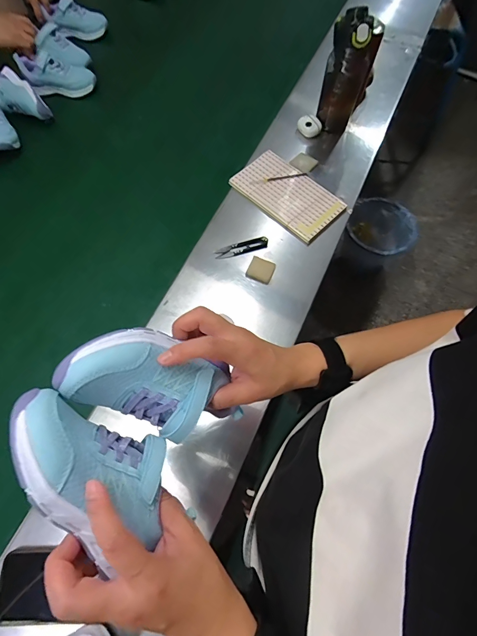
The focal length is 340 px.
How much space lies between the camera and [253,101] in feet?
2.583

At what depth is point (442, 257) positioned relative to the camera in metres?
1.538

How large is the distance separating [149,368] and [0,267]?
2.068 feet

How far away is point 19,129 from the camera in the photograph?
81.0cm

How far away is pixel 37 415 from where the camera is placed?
23.8 centimetres

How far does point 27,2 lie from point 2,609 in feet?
4.130

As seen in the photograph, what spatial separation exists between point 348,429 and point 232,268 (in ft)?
1.329

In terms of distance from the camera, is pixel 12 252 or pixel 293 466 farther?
pixel 12 252

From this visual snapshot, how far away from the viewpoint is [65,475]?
23.5 cm

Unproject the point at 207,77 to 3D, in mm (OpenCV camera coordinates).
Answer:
(-73, -556, 795)

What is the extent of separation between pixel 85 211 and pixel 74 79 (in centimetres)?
33.0

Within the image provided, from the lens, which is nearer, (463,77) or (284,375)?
(284,375)

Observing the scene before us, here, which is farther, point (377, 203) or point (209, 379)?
point (377, 203)

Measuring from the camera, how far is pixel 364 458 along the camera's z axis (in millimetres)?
274

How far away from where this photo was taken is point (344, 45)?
634mm

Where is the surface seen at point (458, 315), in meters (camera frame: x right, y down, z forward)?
(0.235, -0.003, 0.368)

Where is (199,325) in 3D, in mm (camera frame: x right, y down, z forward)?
(-37, 7, 325)

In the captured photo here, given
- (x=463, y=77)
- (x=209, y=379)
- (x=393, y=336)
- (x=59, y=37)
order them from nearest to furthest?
(x=209, y=379), (x=393, y=336), (x=59, y=37), (x=463, y=77)

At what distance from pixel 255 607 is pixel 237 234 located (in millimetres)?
555

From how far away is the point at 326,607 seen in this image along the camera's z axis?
10.14 inches

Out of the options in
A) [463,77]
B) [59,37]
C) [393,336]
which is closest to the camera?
[393,336]

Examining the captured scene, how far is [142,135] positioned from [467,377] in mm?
827

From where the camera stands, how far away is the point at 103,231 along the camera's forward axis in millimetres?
762
